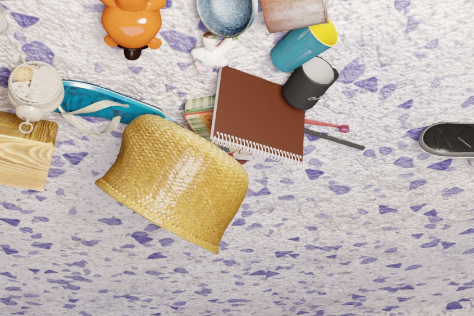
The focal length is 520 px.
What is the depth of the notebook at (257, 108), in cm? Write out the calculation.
Edges: (221, 68), (301, 161)
Actual size ≈ 25.5 cm
Size in the image = √((301 - 221)² + (161 - 68)²) = 123 px
Distance from the camera = focal length · actual size / size in the image = 520 · 25.5 / 123 = 107.8 cm
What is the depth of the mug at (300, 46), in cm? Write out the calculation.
Edges: (272, 62), (334, 25)
Actual size ≈ 13.7 cm
Size in the image = √((334 - 272)² + (62 - 25)²) = 72 px
Distance from the camera = focal length · actual size / size in the image = 520 · 13.7 / 72 = 98.9 cm
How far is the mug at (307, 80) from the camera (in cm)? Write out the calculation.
Edges: (327, 61), (289, 104)
Actual size ≈ 11.9 cm
Size in the image = √((327 - 289)² + (104 - 61)²) = 57 px
Distance from the camera = focal length · actual size / size in the image = 520 · 11.9 / 57 = 108.6 cm
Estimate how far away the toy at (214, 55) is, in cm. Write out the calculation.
Edges: (197, 71), (237, 38)
Actual size ≈ 10.2 cm
Size in the image = √((237 - 197)² + (71 - 38)²) = 52 px
Distance from the camera = focal length · actual size / size in the image = 520 · 10.2 / 52 = 102.0 cm
